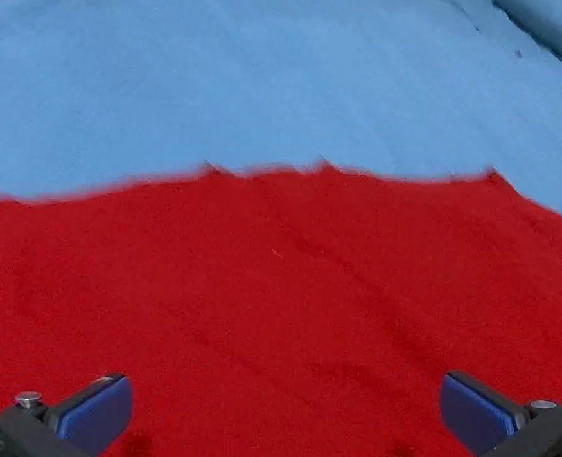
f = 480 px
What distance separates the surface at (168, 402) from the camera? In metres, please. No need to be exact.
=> 0.19 m
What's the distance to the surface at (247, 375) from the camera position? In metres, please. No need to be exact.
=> 0.20 m
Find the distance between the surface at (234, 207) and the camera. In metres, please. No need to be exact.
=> 0.30 m
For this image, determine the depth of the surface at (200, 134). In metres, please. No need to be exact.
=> 0.37 m
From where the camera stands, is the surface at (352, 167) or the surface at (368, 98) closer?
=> the surface at (352, 167)
